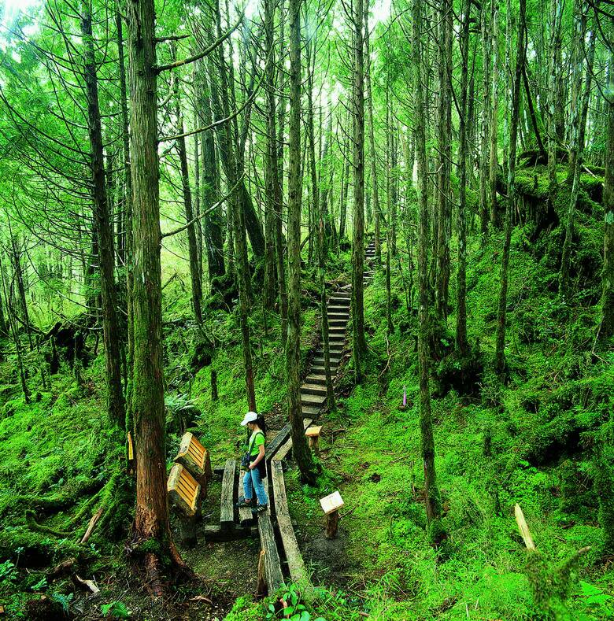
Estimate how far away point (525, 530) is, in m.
2.994
